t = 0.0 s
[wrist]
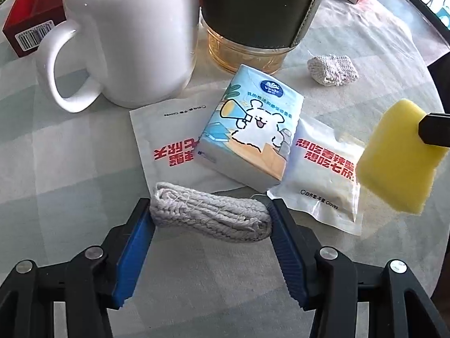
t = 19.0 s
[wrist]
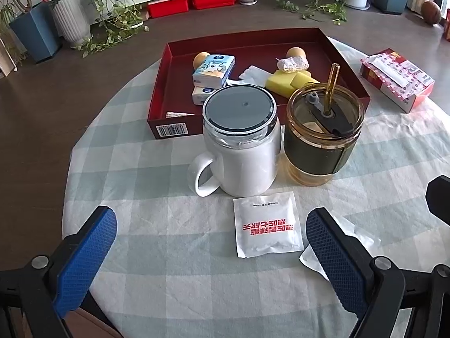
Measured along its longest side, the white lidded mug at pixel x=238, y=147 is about 13.5 centimeters.
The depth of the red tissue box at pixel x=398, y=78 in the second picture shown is 34.5 centimeters.
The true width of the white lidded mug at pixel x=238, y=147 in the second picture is 8.3 centimeters.
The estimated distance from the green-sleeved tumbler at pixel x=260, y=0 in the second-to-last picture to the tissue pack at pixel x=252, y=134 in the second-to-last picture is 8.0 centimeters.
